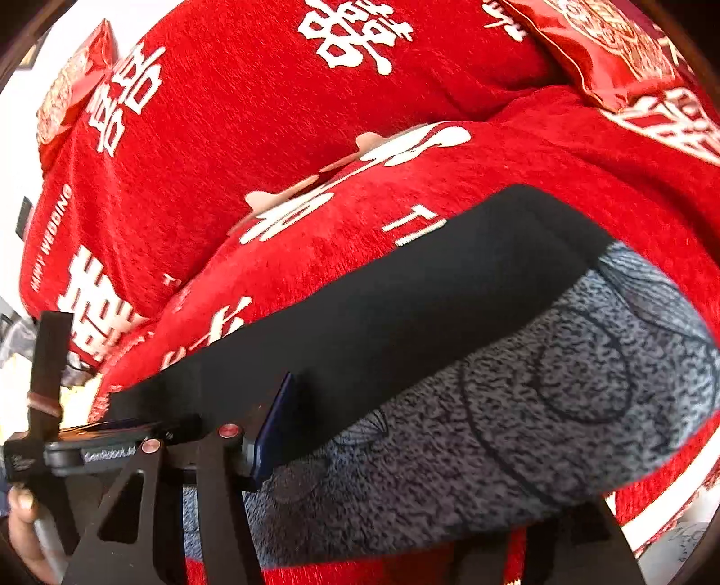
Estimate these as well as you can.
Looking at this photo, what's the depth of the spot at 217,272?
Maybe 15.1 in.
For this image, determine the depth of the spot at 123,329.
Maybe 21.4 in.
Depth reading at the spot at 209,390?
Roughly 6.5 in.
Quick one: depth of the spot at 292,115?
Roughly 12.7 in.
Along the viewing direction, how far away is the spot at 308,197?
Around 15.3 in.
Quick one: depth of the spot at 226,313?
The camera is 10.0 in from the spot at 226,313.
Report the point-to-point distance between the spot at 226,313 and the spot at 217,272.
Around 6.4 in, point to point.
